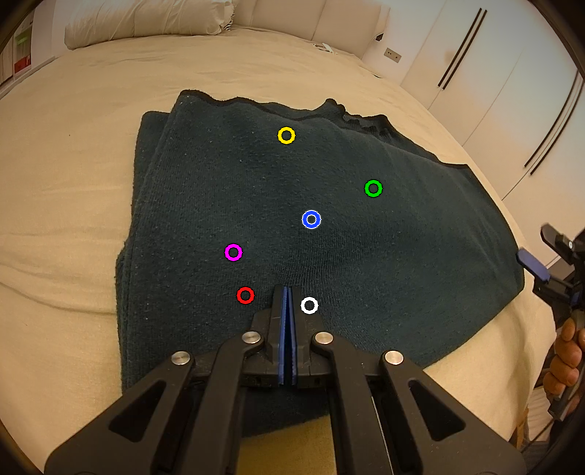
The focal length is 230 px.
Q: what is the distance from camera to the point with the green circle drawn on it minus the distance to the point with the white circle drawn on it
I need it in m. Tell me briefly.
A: 0.046 meters behind.
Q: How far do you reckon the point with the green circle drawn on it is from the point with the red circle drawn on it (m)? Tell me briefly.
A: About 0.113 meters, straight-line.
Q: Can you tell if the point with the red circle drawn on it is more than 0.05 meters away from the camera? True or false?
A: true
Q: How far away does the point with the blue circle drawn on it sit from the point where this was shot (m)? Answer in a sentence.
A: It's roughly 0.123 meters from the lens.
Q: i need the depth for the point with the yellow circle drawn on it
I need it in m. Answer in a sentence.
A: I'd say 0.140 meters.
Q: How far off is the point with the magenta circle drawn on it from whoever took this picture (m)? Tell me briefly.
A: 0.103 meters from the camera.
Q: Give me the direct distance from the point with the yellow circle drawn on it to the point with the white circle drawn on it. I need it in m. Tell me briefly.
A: Best guess: 0.106 meters.
